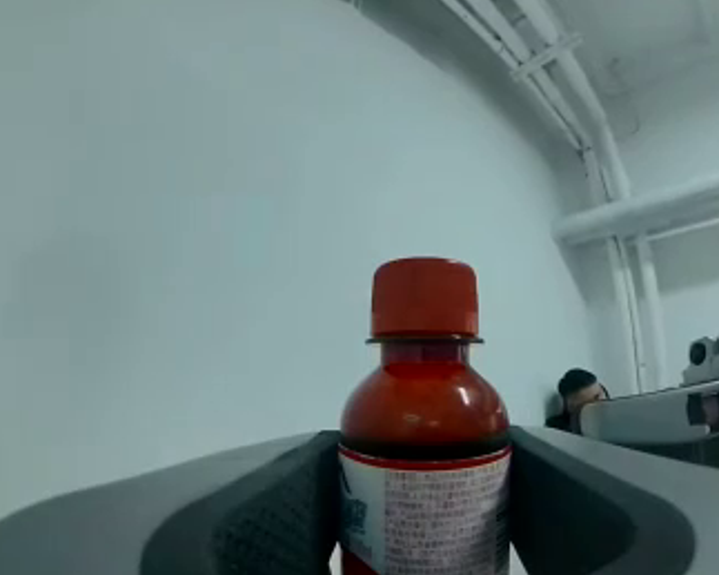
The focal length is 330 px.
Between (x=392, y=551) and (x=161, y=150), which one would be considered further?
(x=161, y=150)

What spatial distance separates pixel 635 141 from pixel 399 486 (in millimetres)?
2635

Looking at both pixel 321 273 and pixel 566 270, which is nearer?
pixel 321 273

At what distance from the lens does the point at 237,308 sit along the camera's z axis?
71.1 centimetres

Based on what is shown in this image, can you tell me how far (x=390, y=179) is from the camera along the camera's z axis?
1047mm

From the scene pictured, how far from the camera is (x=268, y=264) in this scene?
2.519 feet

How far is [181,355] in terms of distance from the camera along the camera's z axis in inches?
24.82

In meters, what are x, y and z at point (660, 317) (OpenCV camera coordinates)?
(1.799, 0.215, 1.540)

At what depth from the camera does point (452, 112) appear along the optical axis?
1351mm

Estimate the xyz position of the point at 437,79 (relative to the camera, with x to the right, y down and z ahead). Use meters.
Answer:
(0.326, -0.948, 1.331)

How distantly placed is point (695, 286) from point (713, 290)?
4.54 inches

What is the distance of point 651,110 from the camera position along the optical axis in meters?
1.59

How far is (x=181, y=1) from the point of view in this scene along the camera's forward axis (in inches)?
27.27

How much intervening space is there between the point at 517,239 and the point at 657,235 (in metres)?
1.13

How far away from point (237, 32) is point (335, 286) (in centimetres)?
75.8

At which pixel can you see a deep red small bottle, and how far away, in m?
(428, 475), 0.074 m

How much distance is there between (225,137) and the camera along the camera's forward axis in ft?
2.45

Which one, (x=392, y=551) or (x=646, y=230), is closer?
(x=392, y=551)
